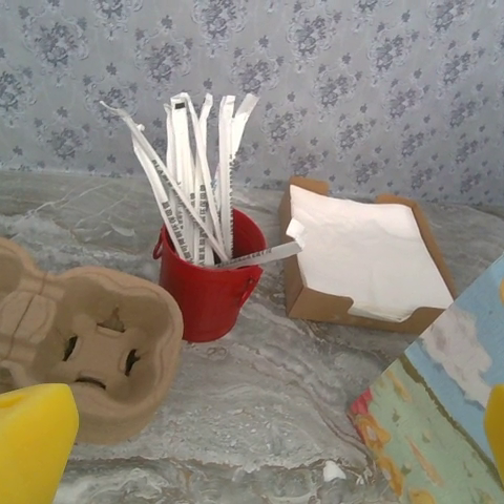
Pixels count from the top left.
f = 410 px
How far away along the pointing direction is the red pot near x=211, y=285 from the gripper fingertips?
Approximately 25.0 cm.
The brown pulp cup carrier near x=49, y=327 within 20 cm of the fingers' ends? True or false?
False.
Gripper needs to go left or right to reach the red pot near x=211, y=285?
I'm going with left.
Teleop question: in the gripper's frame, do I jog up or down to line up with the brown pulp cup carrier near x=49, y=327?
It's down in the gripper's frame.
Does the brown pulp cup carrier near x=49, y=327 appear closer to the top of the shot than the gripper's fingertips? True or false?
True.
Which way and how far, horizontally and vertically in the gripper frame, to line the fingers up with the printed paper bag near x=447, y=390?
Move the gripper 12.7 cm to the right and 15.3 cm down.
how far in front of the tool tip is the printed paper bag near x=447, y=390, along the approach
Estimated 16.5 cm.
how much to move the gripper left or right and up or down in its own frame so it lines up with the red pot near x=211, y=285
The alignment correction needed for the red pot near x=211, y=285 in the end effector's frame is 6.0 cm to the left and 11.3 cm down.
